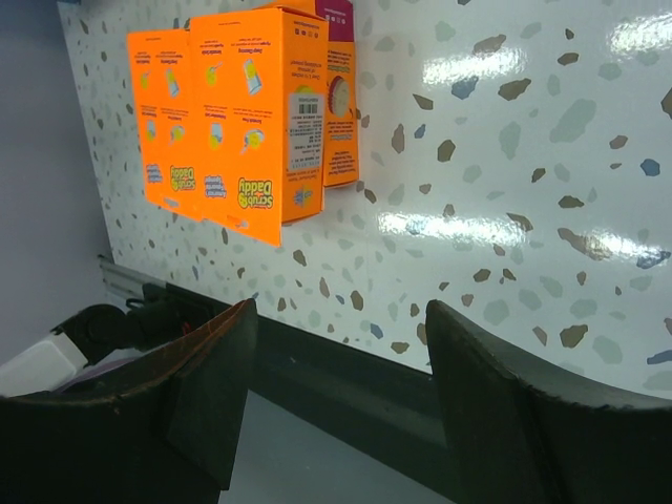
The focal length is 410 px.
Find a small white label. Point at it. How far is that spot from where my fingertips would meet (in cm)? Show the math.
Where the fingertips would meet: pixel (340, 308), depth ≈ 14.9 cm
Small white label: pixel (307, 105), depth ≈ 27.1 cm
Forward = object depth − fingertip depth = 27.1 − 14.9 = 12.2 cm
Right of the fingertips ≈ -2.3 cm
Down from the fingertips ≈ -11.8 cm
Straight-line distance = √(forward² + right² + down²) = √(12.2² + (-2.3)² + (-11.8)²) = 17.1 cm
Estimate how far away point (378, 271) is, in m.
0.35
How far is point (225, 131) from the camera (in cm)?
30.1
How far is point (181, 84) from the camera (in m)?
0.32
